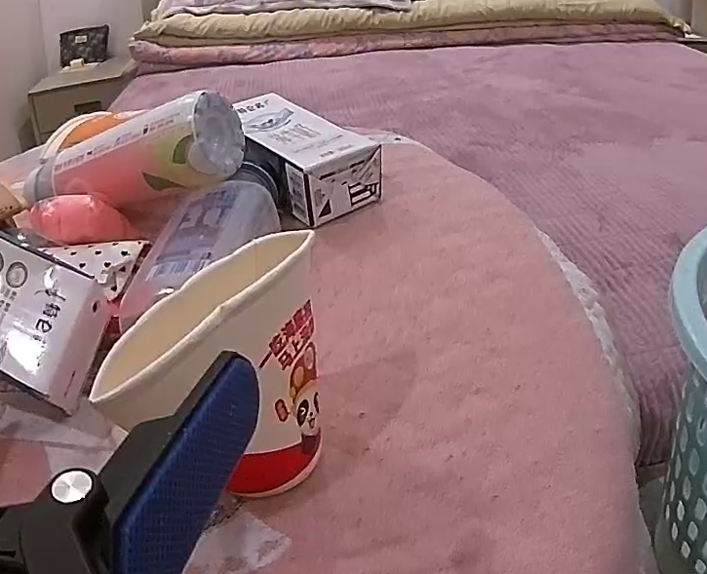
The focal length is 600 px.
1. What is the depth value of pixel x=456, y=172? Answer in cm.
39.7
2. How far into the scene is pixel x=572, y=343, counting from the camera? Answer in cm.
25.3
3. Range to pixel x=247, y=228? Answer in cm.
27.7
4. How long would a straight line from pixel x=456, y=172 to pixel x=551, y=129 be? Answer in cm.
67.3
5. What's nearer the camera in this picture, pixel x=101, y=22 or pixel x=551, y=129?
pixel x=551, y=129
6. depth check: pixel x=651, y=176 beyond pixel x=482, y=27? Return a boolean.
False
